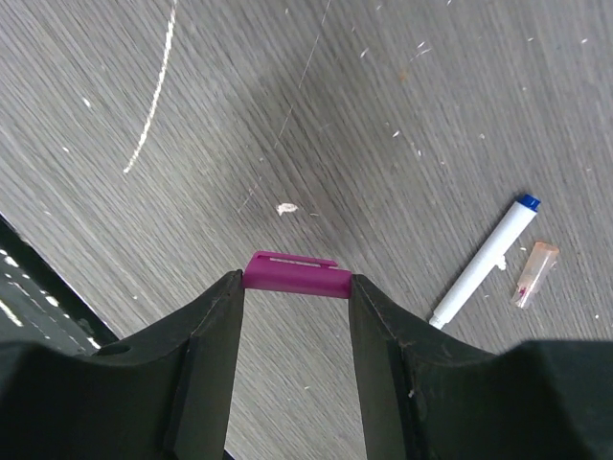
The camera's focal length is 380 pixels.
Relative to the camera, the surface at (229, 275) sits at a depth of 137mm.
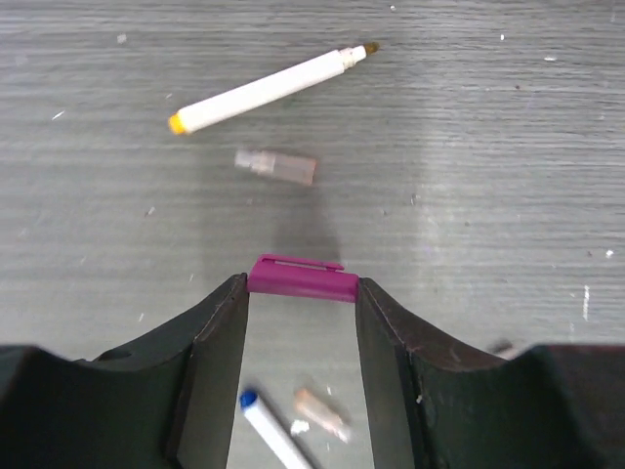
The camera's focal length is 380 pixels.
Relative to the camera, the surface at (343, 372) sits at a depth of 190mm.
